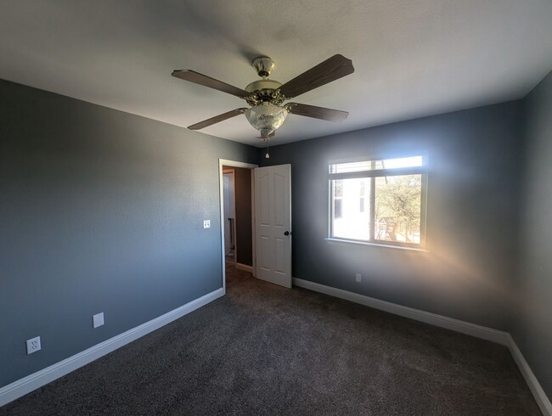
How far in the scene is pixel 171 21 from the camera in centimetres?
112

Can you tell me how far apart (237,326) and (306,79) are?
8.57 feet

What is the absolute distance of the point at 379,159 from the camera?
2.85 meters

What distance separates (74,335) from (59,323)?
7.4 inches

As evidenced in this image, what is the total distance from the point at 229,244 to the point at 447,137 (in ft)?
15.7

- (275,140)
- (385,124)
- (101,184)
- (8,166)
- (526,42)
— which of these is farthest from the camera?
(275,140)

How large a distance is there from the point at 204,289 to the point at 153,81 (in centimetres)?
260

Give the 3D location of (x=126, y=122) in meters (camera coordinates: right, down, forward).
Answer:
(-1.57, -0.90, 2.32)

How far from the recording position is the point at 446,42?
4.29 ft

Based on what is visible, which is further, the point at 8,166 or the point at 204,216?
the point at 204,216

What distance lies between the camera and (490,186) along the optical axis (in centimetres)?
225

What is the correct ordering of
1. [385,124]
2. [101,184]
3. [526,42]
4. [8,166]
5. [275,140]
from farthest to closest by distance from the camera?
1. [275,140]
2. [385,124]
3. [101,184]
4. [8,166]
5. [526,42]

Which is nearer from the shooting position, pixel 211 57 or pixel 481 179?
pixel 211 57

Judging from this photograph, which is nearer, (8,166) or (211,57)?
(211,57)

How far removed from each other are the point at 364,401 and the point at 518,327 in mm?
1686

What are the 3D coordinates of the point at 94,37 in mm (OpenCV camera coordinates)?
(-1017, -955, 1233)

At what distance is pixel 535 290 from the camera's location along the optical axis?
1.79 m

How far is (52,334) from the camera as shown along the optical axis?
189 cm

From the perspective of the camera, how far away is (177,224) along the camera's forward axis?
9.33 feet

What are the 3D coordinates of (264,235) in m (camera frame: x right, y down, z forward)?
(-0.21, 0.50, 3.96)

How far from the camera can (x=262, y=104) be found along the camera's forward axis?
1356 mm

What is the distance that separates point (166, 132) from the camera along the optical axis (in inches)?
105

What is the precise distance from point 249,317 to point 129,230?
5.73ft
